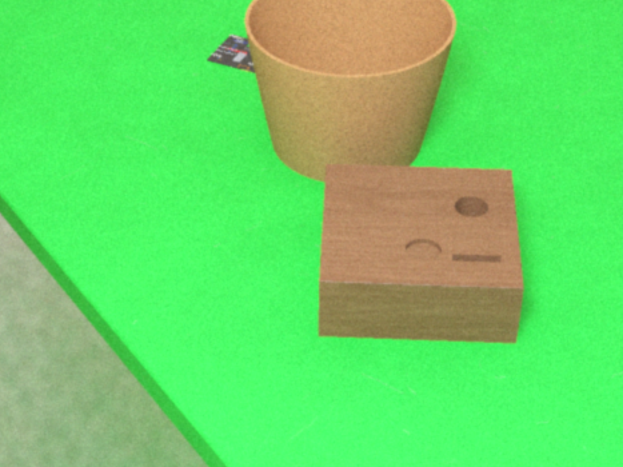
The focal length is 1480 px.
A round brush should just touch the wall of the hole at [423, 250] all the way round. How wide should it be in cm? 2.8 cm
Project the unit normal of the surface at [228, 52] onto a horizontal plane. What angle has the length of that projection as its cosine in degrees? 90 deg
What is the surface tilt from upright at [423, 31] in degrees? 10 deg
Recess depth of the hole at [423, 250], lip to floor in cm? 0.5 cm
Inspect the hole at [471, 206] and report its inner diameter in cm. 2.7 cm
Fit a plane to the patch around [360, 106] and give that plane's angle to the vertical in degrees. 9 deg
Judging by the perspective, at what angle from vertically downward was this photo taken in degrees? 51 deg
